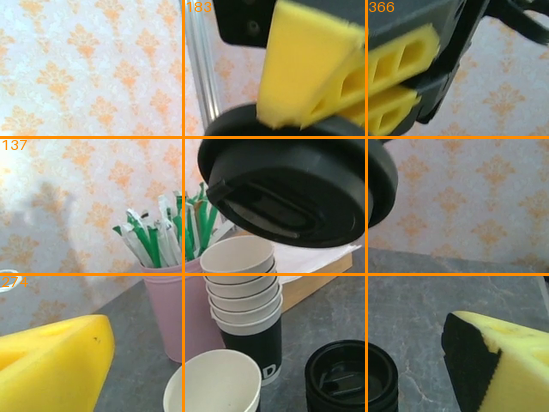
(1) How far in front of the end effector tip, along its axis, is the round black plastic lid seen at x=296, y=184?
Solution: 45 mm.
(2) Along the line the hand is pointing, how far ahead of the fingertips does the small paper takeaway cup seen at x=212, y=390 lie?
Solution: 143 mm.
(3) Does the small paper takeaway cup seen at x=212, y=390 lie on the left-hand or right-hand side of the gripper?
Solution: Left.
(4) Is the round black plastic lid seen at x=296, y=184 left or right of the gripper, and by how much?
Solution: Right by 8 mm.
